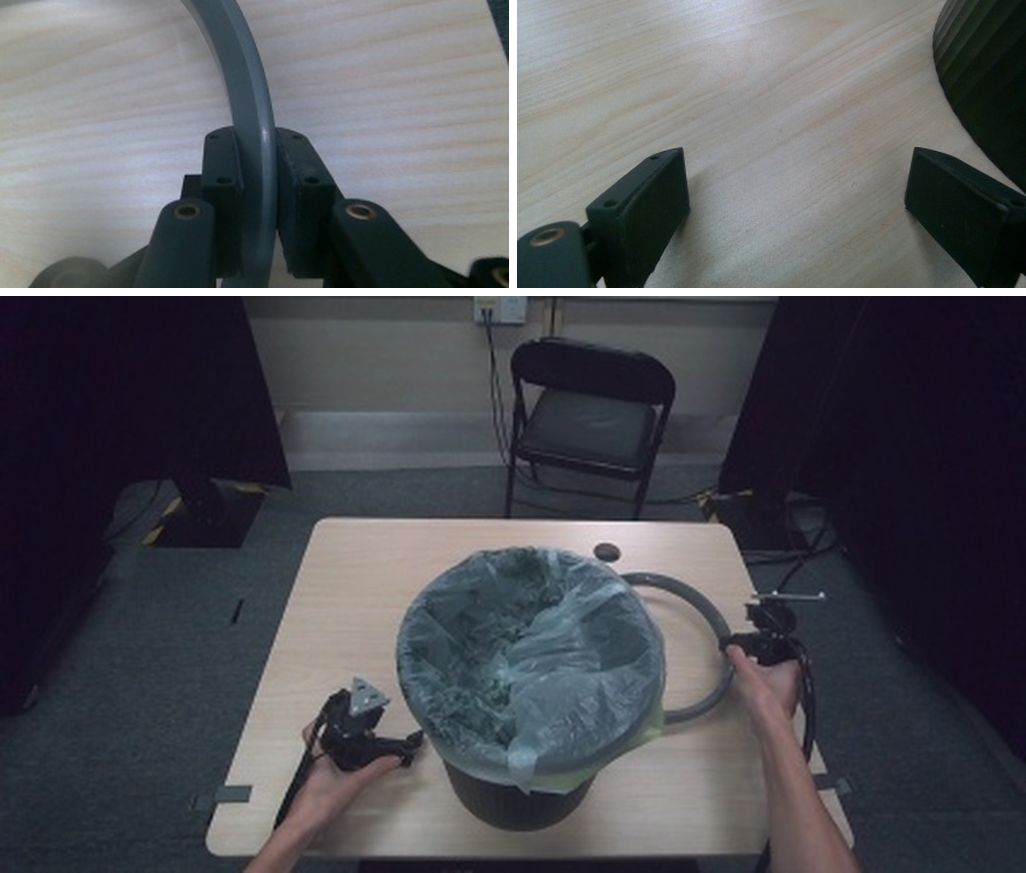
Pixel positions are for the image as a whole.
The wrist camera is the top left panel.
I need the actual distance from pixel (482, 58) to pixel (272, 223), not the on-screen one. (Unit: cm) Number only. 11.9
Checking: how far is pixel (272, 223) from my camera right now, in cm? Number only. 9.1
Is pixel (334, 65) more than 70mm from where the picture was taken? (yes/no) yes
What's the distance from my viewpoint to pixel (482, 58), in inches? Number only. 5.9
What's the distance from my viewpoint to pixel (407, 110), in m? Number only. 0.144
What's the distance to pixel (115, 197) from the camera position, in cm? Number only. 14.1
